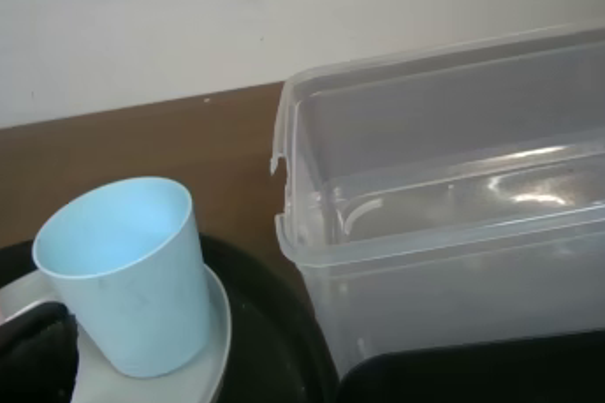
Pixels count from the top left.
<question>Relative to the gripper, how far over to the left or right is the light-blue cup?</question>
<answer>5.0 inches to the left.</answer>
<question>How far should the end effector advance along its axis to be level with the light-blue cup?</question>
<answer>Approximately 7.2 inches.</answer>
